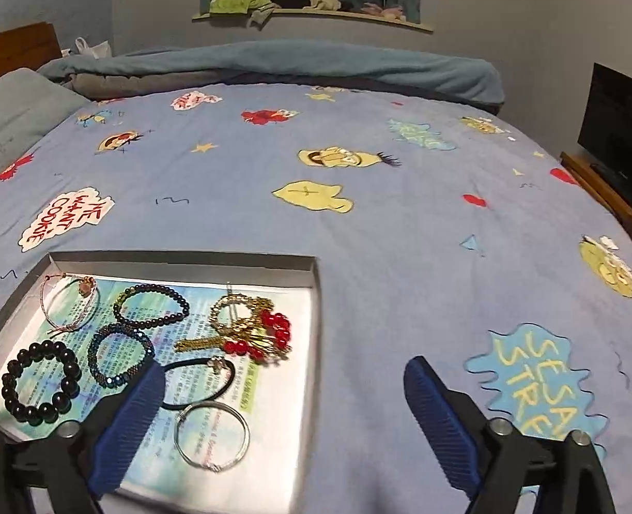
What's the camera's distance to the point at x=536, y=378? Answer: About 20.0 cm.
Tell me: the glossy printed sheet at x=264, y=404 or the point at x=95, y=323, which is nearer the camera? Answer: The glossy printed sheet at x=264, y=404.
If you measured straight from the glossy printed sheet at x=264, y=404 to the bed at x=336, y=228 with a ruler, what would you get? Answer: About 20.3 cm.
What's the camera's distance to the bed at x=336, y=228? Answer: About 33.8 cm.
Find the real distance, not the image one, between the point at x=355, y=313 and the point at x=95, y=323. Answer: About 22.5 cm.
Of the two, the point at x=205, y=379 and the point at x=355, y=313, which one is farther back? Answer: The point at x=355, y=313.
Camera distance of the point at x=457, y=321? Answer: About 24.5 cm.
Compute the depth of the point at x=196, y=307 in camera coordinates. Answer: About 24.9 cm.
